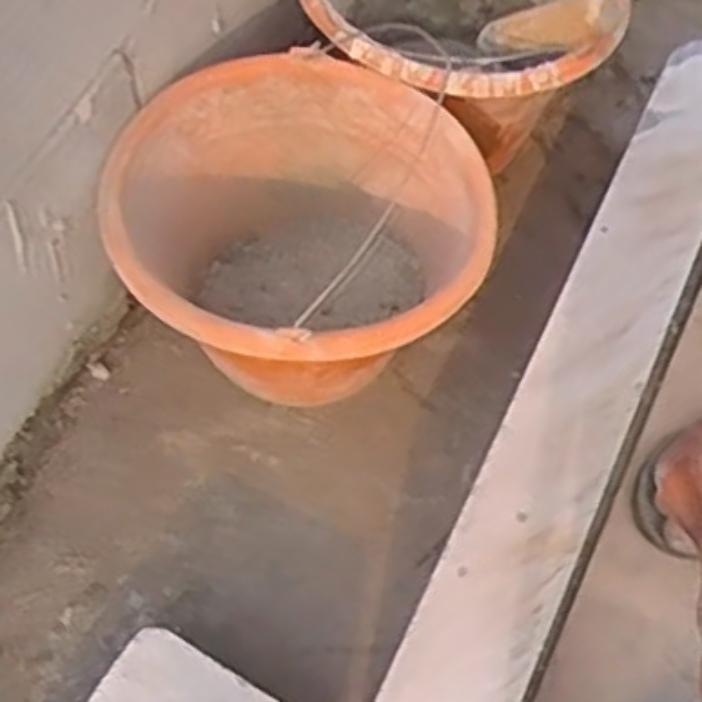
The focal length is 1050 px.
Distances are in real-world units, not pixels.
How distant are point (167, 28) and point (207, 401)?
0.925 ft

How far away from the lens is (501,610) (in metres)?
0.607

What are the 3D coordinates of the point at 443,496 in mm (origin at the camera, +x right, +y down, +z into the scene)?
(70, 110, 789)

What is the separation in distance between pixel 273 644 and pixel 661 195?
0.427 m

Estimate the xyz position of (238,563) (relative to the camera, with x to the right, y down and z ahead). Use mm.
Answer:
(-82, 155, 765)

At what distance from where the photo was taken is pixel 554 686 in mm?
705

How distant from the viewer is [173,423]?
2.721 ft

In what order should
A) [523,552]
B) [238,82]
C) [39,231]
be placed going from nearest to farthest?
[523,552], [39,231], [238,82]

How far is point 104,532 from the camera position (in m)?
0.776

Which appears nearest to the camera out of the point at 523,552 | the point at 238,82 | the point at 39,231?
the point at 523,552

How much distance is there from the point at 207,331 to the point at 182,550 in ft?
0.648

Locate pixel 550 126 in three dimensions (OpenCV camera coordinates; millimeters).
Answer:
(186, -209, 982)

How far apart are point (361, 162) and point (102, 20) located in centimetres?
23.0

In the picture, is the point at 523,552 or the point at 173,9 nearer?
the point at 523,552

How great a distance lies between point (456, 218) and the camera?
761 mm

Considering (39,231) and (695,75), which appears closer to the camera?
(39,231)

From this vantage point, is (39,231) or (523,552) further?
(39,231)

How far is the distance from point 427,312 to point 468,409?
179mm

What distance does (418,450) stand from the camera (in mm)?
814

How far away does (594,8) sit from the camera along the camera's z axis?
745 mm

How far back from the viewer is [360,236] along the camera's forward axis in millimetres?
827

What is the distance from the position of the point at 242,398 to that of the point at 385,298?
144 millimetres

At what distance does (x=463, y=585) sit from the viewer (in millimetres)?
614
